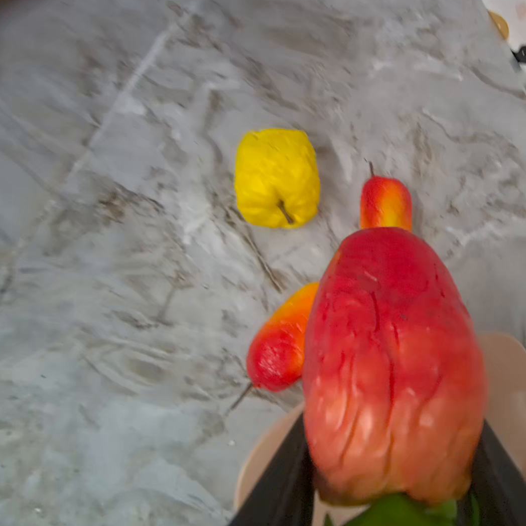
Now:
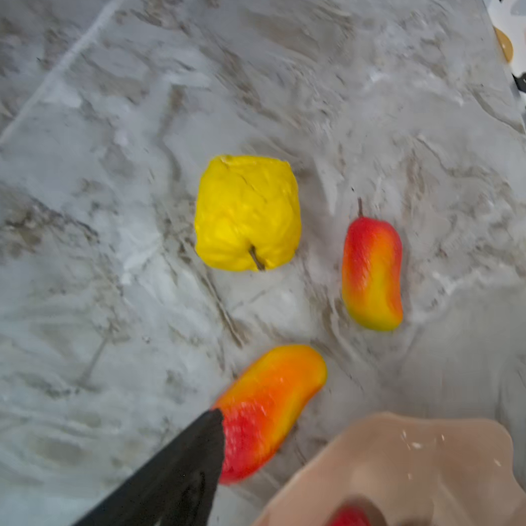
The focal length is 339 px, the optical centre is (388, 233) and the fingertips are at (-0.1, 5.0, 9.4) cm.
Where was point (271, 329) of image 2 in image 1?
[304, 277]
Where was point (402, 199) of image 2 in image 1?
[411, 165]
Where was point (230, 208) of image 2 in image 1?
[260, 166]
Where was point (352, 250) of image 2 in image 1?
[366, 202]
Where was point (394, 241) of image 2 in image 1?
[403, 193]
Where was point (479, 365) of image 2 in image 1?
[499, 308]
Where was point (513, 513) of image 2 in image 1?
out of view
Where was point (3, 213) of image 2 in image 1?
[97, 195]
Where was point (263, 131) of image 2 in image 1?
[285, 119]
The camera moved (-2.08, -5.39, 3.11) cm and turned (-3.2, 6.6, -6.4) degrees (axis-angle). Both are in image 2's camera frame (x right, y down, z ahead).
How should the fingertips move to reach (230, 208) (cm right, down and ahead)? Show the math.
In image 1: (260, 166)
Lens distortion: small
Corrected for the turn = (260, 166) rotated by (3.2, -6.6, 6.4) degrees = (221, 125)
Disparity in y = 125 − 208 = -83 px
Pixels from centre = 125 − 233 = -108 px
Depth = (focal length × move down − pixels from centre × move ahead) ÷ disparity = (339 × (-5.39) − (-108) × 3.11) ÷ (-83) = (-1827.21 − (-335.88)) ÷ (-83) = -1491.33 ÷ (-83) = 18.0 cm
Right of the camera = (x − centre x) × depth ÷ focal length = (230 − 388) × 18.0 ÷ 339 = -8.4 cm
Down from the camera = (y − centre y) × depth ÷ focal length = (208 − 233) × 18.0 ÷ 339 = -1.3 cm
Offset = (right, down, depth) − fingertips = (-8.4, -1.3, 18.0) − (-0.1, 5.0, 9.4) = (-8.3, -6.3, 8.6) cm
Between the fingers? no
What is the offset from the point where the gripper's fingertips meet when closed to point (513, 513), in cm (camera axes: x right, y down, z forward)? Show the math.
In image 1: out of view, so can't triangulate
Depth ≈ 23.6 cm
Right of the camera ≈ 8.7 cm
Down from the camera ≈ 18.3 cm
Offset = (right, down, depth) − fingertips = (8.7, 18.3, 23.6) − (-0.1, 5.0, 9.4) = (8.8, 13.3, 14.2) cm
Between the fingers? no
